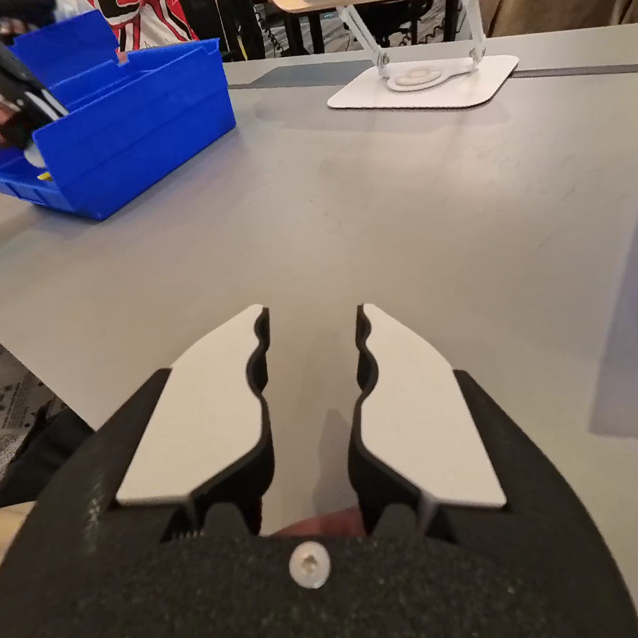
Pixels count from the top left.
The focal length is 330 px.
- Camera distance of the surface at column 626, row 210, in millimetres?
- Approximately 244 mm.
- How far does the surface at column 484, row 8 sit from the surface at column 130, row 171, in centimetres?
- My estimate is 159.6 cm.
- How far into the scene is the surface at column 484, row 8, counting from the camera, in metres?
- I'd say 1.326 m.
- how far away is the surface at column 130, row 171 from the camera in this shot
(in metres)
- I'd estimate 0.411 m.
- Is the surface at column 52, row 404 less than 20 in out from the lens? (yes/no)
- no
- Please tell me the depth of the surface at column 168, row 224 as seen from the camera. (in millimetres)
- That's 368 mm.
